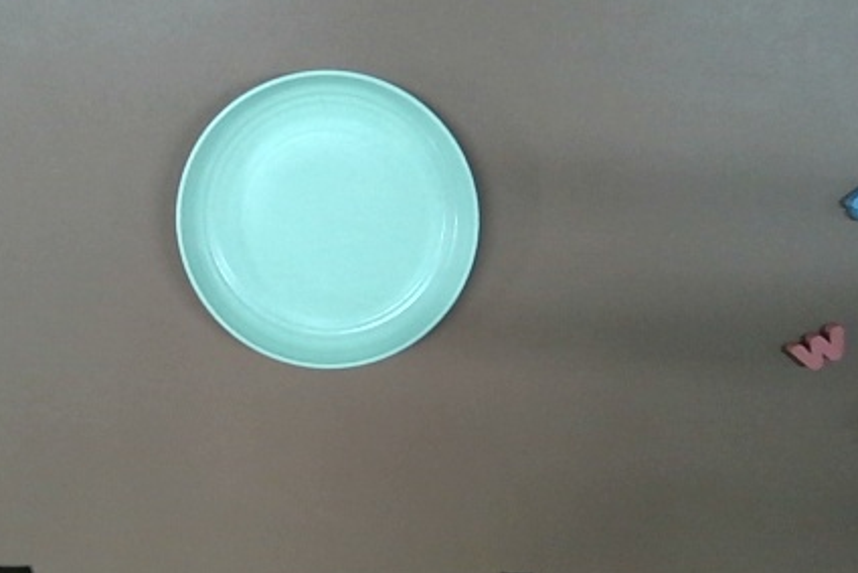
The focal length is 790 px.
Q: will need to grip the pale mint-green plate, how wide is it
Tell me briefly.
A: Around 19.8 cm across.
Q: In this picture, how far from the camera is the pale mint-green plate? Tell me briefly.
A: Somewhere near 53.3 cm.
